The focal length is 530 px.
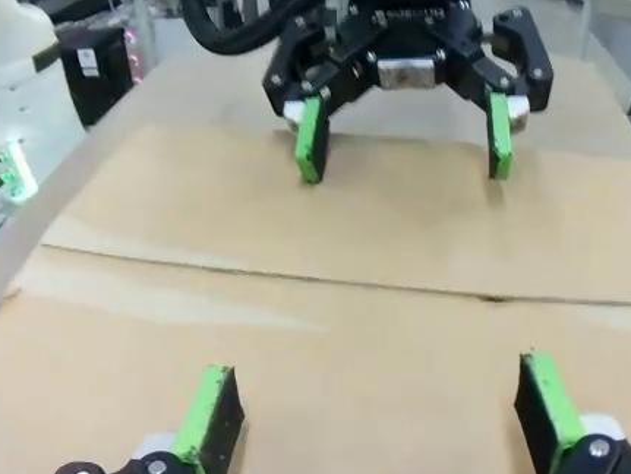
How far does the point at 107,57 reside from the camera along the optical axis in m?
1.869

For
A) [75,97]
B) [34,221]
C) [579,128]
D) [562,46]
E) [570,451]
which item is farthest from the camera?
[562,46]

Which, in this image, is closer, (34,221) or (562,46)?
(34,221)

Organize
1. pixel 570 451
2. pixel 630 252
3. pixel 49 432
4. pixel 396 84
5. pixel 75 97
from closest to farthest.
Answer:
pixel 570 451 < pixel 49 432 < pixel 630 252 < pixel 396 84 < pixel 75 97

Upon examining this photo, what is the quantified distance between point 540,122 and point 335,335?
0.432m

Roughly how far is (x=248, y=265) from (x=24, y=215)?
31.2 cm

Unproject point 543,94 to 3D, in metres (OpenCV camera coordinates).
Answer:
(0.113, -0.071, 0.240)

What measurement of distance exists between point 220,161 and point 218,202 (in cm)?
3.8

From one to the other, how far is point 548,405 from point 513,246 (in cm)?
12.3

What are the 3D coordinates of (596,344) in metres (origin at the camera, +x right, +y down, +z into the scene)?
(0.103, 0.041, 0.174)

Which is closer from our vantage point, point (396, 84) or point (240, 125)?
point (396, 84)

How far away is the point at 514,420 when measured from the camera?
141 mm

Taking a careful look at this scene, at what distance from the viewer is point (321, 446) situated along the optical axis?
15.1 centimetres

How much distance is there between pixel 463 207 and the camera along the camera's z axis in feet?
0.803

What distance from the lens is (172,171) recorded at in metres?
0.278

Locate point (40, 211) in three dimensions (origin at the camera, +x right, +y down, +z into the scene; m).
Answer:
(-0.247, -0.021, 0.429)

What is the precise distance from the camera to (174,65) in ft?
2.164

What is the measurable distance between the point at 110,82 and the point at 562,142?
6.020 feet

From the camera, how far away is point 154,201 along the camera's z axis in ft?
0.849

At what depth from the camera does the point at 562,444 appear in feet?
0.318

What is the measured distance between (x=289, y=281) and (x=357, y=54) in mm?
133

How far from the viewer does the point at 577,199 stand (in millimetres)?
246

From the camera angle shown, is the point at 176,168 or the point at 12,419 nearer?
the point at 12,419
